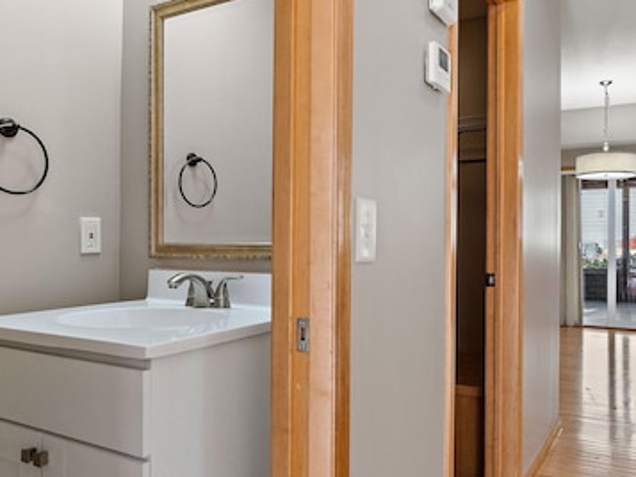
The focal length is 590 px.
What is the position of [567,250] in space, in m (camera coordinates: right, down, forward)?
(3.24, 0.15, 7.40)

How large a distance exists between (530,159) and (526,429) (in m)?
1.17

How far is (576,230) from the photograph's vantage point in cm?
749

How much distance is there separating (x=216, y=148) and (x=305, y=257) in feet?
3.33

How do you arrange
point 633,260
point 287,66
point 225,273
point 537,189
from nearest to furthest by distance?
point 287,66 < point 225,273 < point 537,189 < point 633,260

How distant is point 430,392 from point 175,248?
990 mm

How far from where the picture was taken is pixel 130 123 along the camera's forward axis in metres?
2.10

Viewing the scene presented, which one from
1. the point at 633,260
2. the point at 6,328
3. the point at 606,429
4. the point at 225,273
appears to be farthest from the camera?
the point at 633,260

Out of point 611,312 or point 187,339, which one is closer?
point 187,339

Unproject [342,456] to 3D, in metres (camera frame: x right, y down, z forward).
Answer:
(0.04, 0.38, 1.02)

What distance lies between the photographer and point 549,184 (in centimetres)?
293

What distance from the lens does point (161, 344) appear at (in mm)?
1133

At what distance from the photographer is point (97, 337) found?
3.96ft

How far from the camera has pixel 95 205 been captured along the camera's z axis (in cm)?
204

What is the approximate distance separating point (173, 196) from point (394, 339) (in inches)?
41.9

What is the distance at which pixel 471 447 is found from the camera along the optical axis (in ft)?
8.54

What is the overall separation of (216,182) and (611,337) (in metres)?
6.00

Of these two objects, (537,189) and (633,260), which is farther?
(633,260)

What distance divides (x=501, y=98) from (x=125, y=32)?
56.4 inches

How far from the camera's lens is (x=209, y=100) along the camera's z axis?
193 cm

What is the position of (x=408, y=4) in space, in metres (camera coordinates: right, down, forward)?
(0.20, -0.51, 1.27)

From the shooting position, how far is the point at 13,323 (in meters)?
1.46

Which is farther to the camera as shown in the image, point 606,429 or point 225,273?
point 606,429
